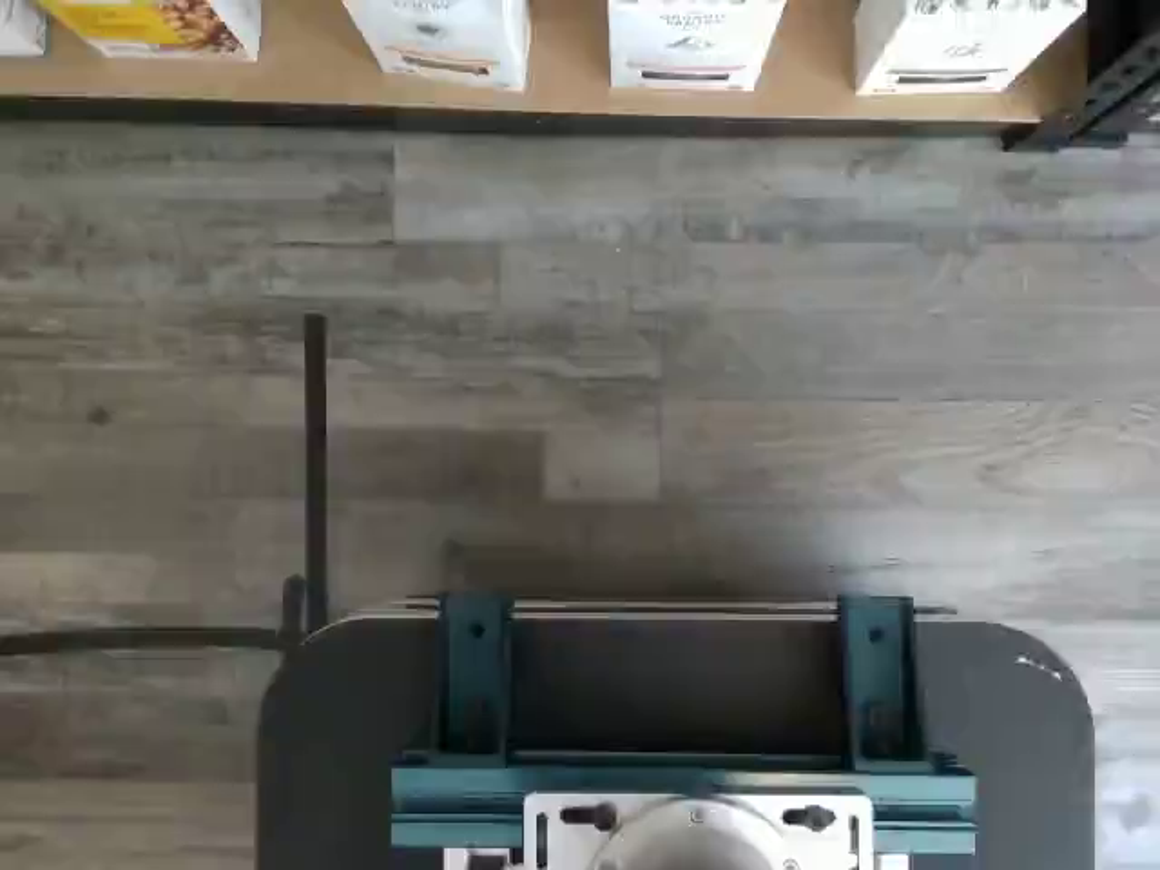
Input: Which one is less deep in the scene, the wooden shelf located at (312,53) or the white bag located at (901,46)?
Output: white bag
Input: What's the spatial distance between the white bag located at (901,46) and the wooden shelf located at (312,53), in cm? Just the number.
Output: 48.0
